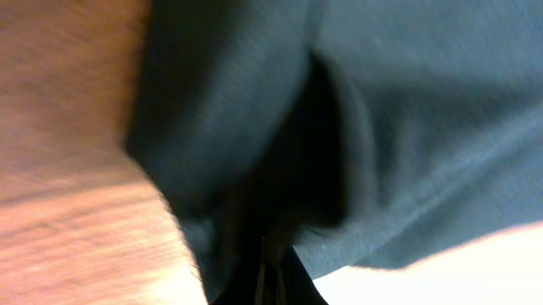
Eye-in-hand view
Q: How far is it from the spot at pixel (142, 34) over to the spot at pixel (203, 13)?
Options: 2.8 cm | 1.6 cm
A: 1.6 cm
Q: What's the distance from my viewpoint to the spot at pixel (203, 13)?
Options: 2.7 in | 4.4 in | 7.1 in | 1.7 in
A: 2.7 in
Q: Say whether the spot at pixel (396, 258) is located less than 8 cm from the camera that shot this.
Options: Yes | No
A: No
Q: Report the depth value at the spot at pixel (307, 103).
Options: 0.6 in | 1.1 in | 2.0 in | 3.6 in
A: 3.6 in
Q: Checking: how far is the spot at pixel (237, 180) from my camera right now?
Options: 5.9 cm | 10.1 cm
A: 10.1 cm
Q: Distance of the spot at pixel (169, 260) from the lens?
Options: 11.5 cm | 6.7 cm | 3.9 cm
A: 11.5 cm
